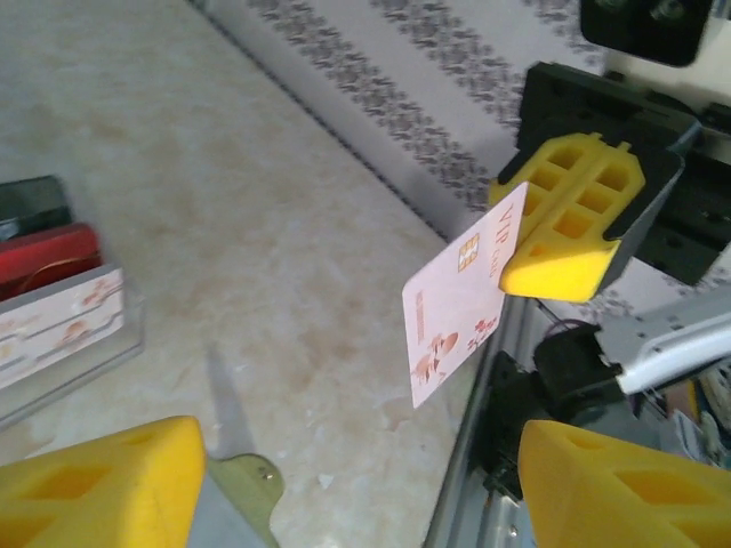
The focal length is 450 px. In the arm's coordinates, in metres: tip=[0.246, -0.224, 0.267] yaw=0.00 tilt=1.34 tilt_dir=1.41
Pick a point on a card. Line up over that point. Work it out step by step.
Card: at (452, 297)
Going straight down, the gripper lands: below the picture
Error right in the picture ≈ 0.031 m
Error up in the picture ≈ 0.055 m
Picture right, in the arm's axes = (cos(yaw), sin(yaw)) = (cos(0.00), sin(0.00)) = (1.000, 0.000)
Picture up, in the arm's axes = (-sin(yaw), cos(yaw)) = (0.000, 1.000)
Move = error right × picture right + error up × picture up = 0.031 × (1.000, 0.000) + 0.055 × (0.000, 1.000) = (0.031, 0.055) m
Target = tip + move = (0.246, -0.224) + (0.031, 0.055) = (0.277, -0.169) m
Length of the move = √(0.031² + 0.055²) = 0.063 m
Lined up to begin with (within 0.02 m)? 0.063 ≥ 0.02, so no
